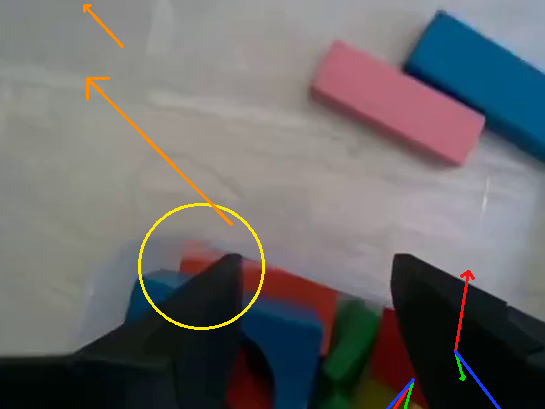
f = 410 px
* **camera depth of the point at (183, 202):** 19 centimetres
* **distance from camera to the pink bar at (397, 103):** 18 centimetres
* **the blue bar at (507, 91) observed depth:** 17 centimetres
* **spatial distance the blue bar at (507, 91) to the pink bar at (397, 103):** 5 centimetres
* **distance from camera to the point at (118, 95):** 19 centimetres
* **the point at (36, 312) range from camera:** 19 centimetres
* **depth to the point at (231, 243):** 19 centimetres
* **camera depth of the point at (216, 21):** 19 centimetres
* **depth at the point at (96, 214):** 19 centimetres
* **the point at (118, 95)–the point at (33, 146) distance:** 5 centimetres
